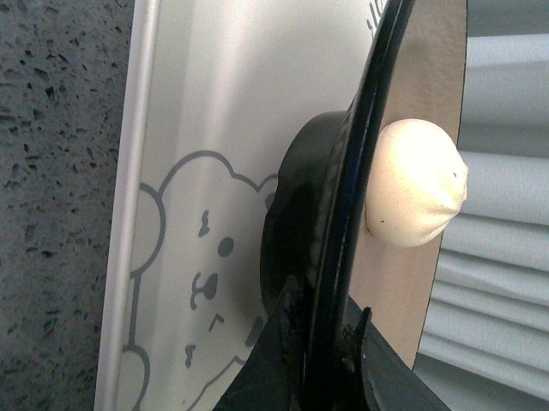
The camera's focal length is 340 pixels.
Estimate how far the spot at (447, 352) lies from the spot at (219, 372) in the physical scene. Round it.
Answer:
approximately 0.25 m
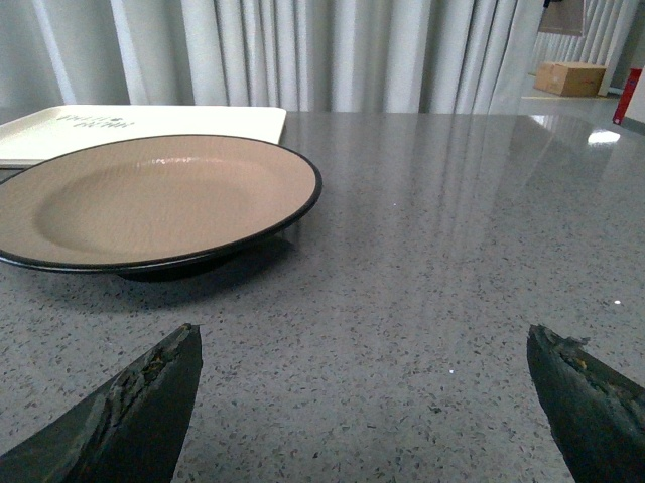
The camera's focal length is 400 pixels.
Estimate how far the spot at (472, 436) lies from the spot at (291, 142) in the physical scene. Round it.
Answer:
approximately 0.45 m
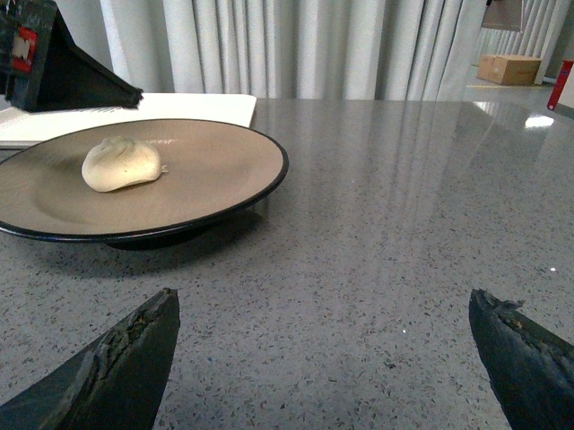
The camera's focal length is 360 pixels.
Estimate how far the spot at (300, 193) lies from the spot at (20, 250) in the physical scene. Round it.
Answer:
approximately 0.23 m
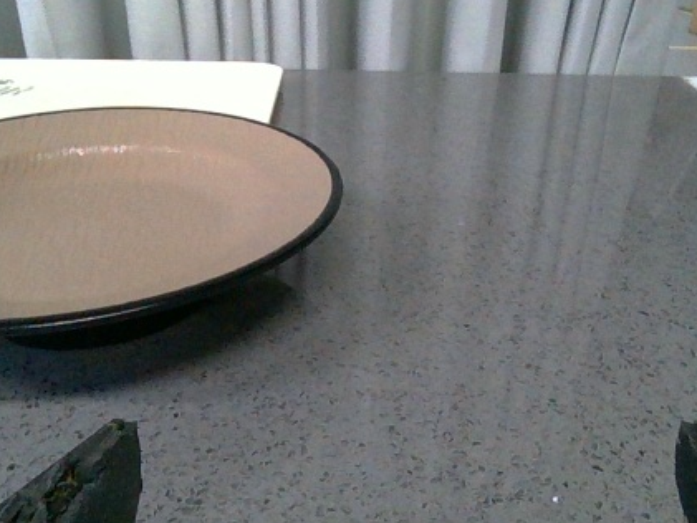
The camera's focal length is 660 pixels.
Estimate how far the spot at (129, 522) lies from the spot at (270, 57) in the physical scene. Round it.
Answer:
approximately 0.67 m
